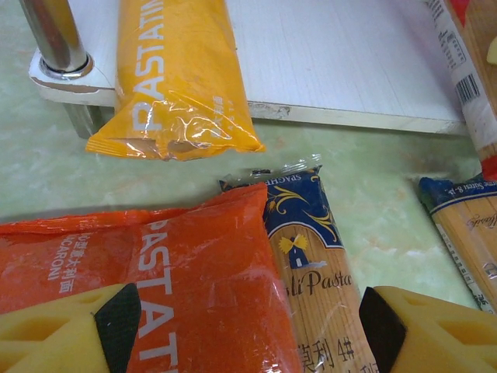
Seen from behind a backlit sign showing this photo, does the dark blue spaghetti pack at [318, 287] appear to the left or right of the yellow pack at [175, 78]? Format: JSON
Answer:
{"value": "left"}
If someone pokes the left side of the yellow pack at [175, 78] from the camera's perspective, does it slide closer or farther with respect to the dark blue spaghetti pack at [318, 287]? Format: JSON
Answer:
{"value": "closer"}
